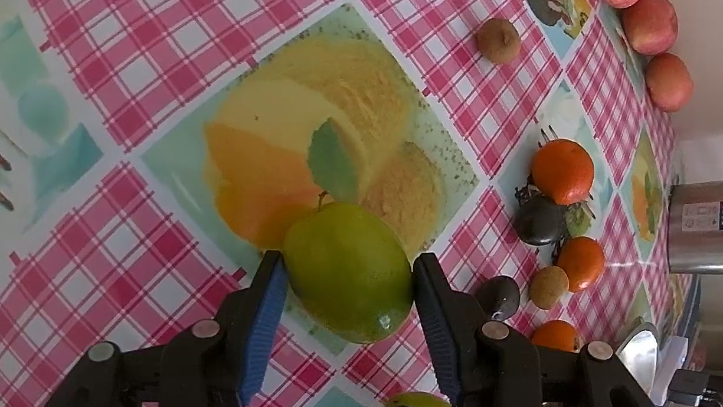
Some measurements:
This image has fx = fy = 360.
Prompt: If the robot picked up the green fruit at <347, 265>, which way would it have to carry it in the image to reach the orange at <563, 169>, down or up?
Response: Up

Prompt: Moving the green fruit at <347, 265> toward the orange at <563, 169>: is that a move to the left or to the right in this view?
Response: Right

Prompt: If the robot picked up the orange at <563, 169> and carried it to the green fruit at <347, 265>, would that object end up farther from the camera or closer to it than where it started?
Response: Closer

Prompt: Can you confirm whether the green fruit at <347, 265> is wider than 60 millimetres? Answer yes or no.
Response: No

